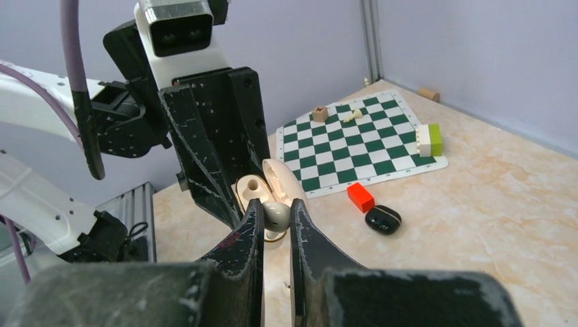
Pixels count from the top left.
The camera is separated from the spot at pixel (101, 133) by 30.1 cm.
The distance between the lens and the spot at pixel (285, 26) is 73.5 cm.
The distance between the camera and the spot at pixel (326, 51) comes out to 81.4 cm.
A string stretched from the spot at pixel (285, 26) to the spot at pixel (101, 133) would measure 56.8 cm.
